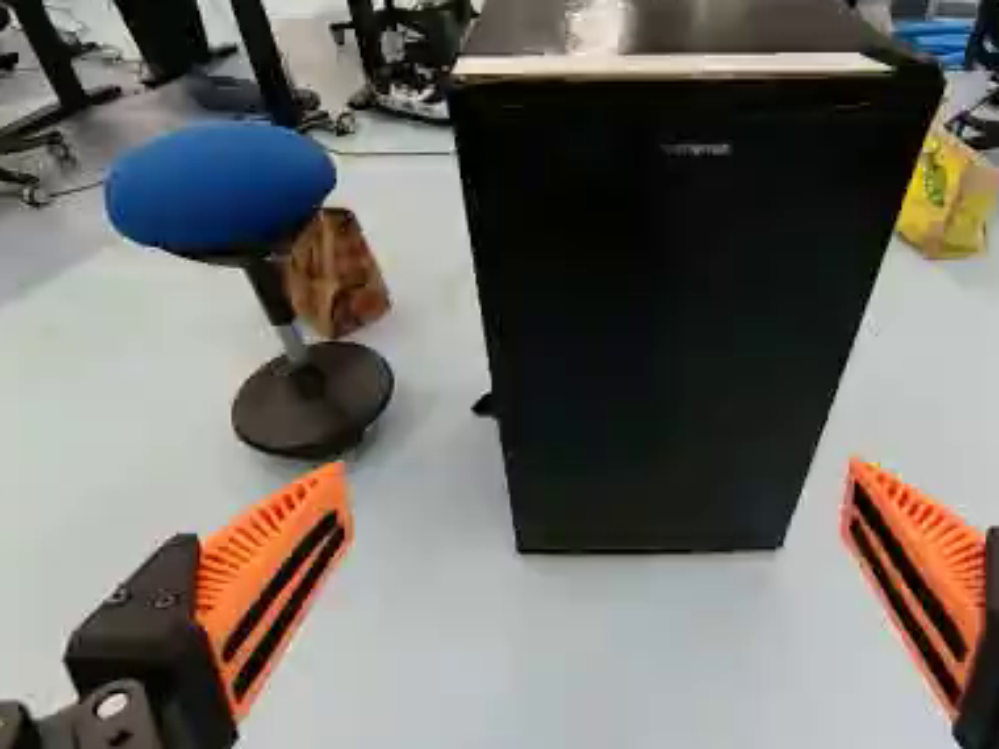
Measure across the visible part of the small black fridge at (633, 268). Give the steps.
Physical size ≈ 44.8 cm
Endpoints: (474, 268), (879, 268)
Size in pixels = 879 − 474 = 405 px
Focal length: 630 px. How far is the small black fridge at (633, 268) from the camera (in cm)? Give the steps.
Depth = focal length × physical size / size in pixels = 630 × 44.8 / 405 = 69.7 cm
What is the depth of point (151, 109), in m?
2.663
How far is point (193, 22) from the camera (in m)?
3.001
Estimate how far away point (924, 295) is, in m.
1.609
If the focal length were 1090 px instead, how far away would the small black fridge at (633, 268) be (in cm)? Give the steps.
Depth = focal length × physical size / size in pixels = 1090 × 44.8 / 405 = 120.6 cm
